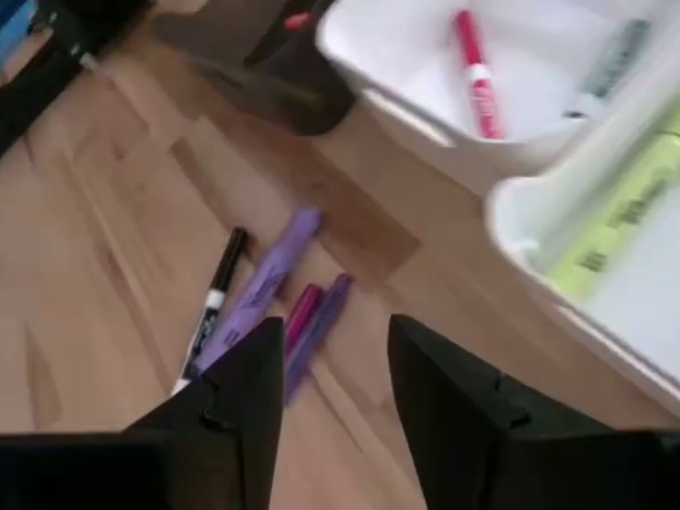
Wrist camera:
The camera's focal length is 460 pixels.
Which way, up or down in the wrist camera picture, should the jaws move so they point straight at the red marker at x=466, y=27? Needs to go up.
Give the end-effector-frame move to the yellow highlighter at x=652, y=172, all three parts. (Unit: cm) That's 14.6 centimeters to the right, 2.0 centimeters up and 10.7 centimeters forward.
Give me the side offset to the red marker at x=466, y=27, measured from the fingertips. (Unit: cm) That's 9.3 centimeters to the right.
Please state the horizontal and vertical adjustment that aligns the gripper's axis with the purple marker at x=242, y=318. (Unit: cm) In the gripper's frame, pointing the fingers straight at the purple marker at x=242, y=318 calls for a shift of 4.4 centimeters to the left and 7.8 centimeters down.
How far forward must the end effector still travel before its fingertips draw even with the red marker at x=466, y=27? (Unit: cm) It's 21.8 centimeters.
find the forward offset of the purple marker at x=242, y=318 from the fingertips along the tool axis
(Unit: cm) Around 15.3 centimeters to go.
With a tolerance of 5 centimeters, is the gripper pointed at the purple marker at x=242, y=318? Nope
